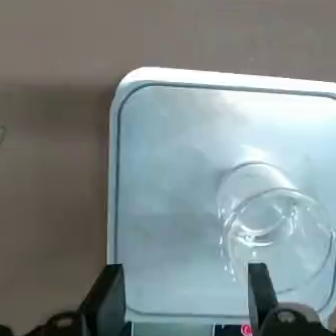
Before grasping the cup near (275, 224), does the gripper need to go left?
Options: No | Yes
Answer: No
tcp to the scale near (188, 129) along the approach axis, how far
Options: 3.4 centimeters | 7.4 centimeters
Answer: 7.4 centimeters
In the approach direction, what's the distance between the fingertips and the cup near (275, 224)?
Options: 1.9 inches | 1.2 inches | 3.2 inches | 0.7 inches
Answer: 3.2 inches
